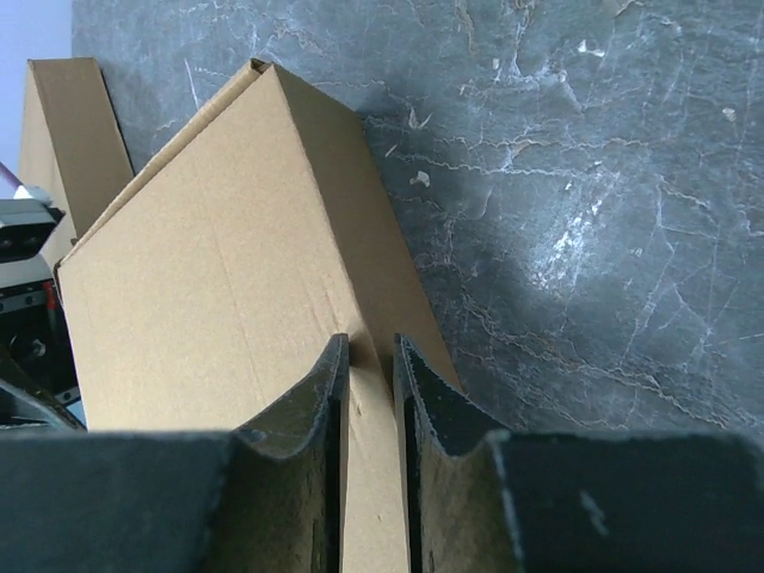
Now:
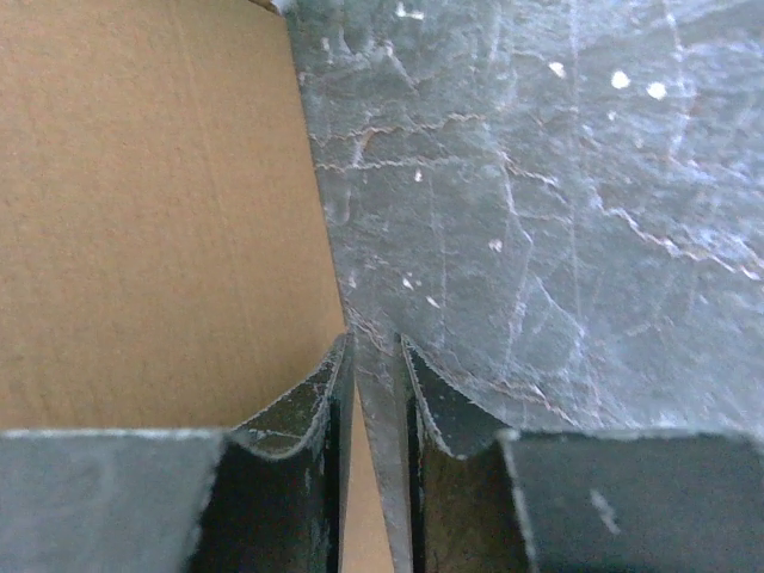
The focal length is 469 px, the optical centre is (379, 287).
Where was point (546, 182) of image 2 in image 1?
[698, 203]
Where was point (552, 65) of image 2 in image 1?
[724, 109]
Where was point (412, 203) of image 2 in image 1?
[556, 208]
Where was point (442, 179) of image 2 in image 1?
[592, 191]
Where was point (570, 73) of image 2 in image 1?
[740, 118]
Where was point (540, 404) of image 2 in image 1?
[652, 391]
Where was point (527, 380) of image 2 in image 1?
[643, 369]
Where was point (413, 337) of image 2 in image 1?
[530, 325]
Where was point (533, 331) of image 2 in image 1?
[658, 327]
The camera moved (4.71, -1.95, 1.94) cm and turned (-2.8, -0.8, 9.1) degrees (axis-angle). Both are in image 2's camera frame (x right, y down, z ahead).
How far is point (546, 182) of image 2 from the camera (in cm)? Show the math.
Same point in image 1: (698, 203)
Lens distortion: small
Corrected for the turn = (698, 203) rotated by (2.8, 0.8, -9.1) degrees = (692, 127)
Disparity in x = 692 − 546 = 146 px
Pixels from centre = 692 − 379 = 313 px
Depth = (focal length × move right − pixels from centre × move ahead) / disparity = (469 × 4.71 − 313 × 1.94) / 146 = (2208.99 − 607.22) / 146 = 1601.77 / 146 = 11.0 cm
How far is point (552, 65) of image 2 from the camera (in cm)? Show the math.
Same point in image 1: (724, 109)
Lens distortion: small
Corrected for the turn = (724, 109) rotated by (2.8, 0.8, -9.1) degrees = (707, 25)
Disparity in x = 707 − 552 = 155 px
Pixels from centre = 707 − 379 = 328 px
Depth = (focal length × move right − pixels from centre × move ahead) / disparity = (469 × 4.71 − 328 × 1.94) / 155 = (2208.99 − 636.32) / 155 = 1572.67 / 155 = 10.1 cm
